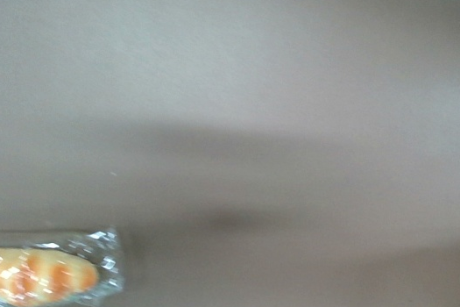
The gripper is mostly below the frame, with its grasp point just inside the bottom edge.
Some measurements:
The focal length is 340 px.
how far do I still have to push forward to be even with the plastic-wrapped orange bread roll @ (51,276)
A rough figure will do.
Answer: Roughly 20 cm
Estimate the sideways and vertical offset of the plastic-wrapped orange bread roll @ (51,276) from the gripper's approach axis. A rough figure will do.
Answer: Left by 24 cm; down by 7 cm
